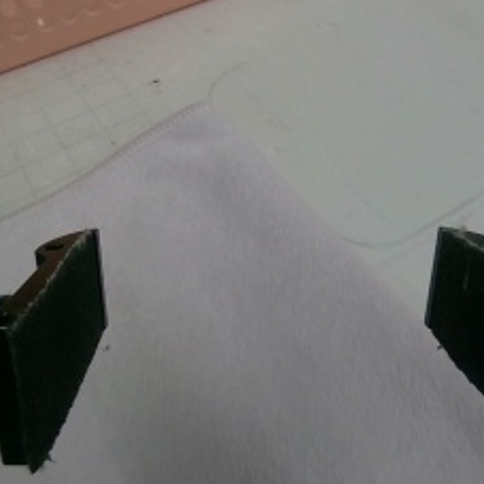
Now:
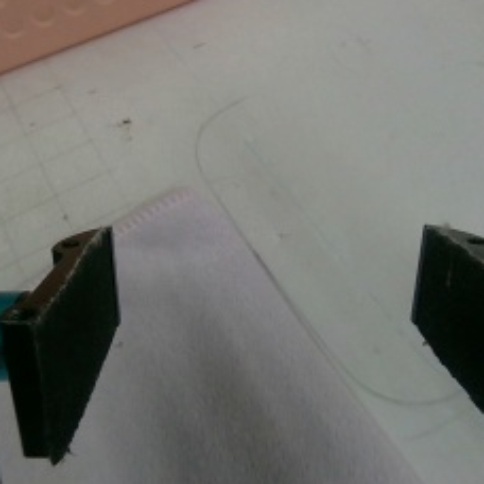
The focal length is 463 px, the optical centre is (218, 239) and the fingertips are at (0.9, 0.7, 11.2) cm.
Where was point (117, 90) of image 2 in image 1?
[147, 61]
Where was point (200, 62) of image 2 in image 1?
[210, 41]
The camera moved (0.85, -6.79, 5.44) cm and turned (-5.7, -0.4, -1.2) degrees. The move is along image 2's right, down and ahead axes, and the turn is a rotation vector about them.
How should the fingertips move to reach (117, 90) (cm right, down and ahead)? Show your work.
Match in image 1: (147, 61)
Lens distortion: small
Without the rotation = (147, 61) rotated by (5.7, 0.4, 1.2) degrees = (152, 5)
Disparity in y = 5 - 90 = -85 px
Pixels from centre = 5 - 239 = -234 px
Depth = (focal length * move down - pixels from centre * move ahead) / disparity = (463 * (-6.79) - (-234) * 5.44) / (-85) = (-3143.77 - (-1272.96)) / (-85) = -1870.81 / (-85) = 22.0 cm
Right of the camera = (x - centre x) * depth / focal length = (117 - 218) * 22.0 / 463 = -4.8 cm
Down from the camera = (y - centre y) * depth / focal length = (90 - 239) * 22.0 / 463 = -7.1 cm
From the fingertips = (right, down, depth) - fingertips = (-4.8, -7.1, 22.0) - (0.9, 0.7, 11.2) = (-5.7, -7.8, 10.8) cm
Between the fingers? no
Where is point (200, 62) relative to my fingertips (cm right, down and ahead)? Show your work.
Match in image 1: (210, 41)
Lens distortion: small
Without the rotation = (210, 41) rotated by (5.7, 0.4, 1.2) degrees = (218, -16)
Disparity in y = -16 - 62 = -78 px
Pixels from centre = -16 - 239 = -255 px
Depth = (focal length * move down - pixels from centre * move ahead) / disparity = (463 * (-6.79) - (-255) * 5.44) / (-78) = (-3143.77 - (-1387.2)) / (-78) = -1756.57 / (-78) = 22.5 cm
Right of the camera = (x - centre x) * depth / focal length = (200 - 218) * 22.5 / 463 = -0.9 cm
Down from the camera = (y - centre y) * depth / focal length = (62 - 239) * 22.5 / 463 = -8.6 cm
From the fingertips = (right, down, depth) - fingertips = (-0.9, -8.6, 22.5) - (0.9, 0.7, 11.2) = (-1.8, -9.3, 11.3) cm
Between the fingers? no
